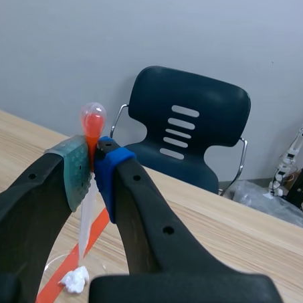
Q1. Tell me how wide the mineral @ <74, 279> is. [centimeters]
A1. 3.2 cm

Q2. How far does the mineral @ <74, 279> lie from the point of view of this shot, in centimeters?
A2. 30.9 cm

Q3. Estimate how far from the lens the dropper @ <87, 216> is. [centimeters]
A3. 14.8 cm

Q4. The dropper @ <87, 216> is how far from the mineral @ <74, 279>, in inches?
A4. 8.1 in

